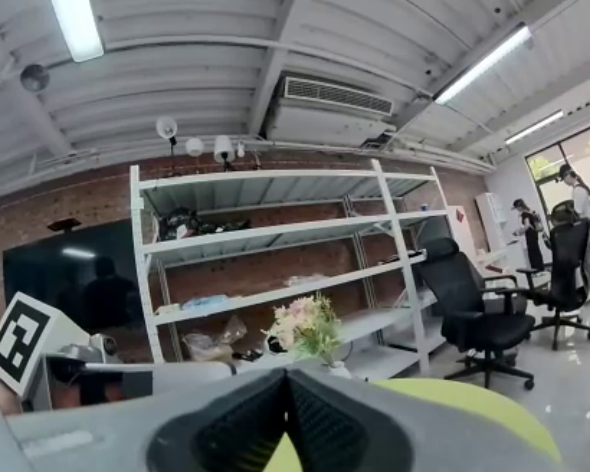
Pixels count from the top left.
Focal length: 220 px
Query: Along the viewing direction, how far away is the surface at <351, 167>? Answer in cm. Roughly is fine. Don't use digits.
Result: two hundred ninety-eight centimetres
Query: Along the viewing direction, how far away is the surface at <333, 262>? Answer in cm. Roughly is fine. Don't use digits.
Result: two hundred forty-four centimetres
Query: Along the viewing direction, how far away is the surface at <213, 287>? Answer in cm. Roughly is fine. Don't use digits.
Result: one hundred ninety-two centimetres
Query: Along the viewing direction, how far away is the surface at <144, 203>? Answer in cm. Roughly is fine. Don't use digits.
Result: one hundred fifty-one centimetres
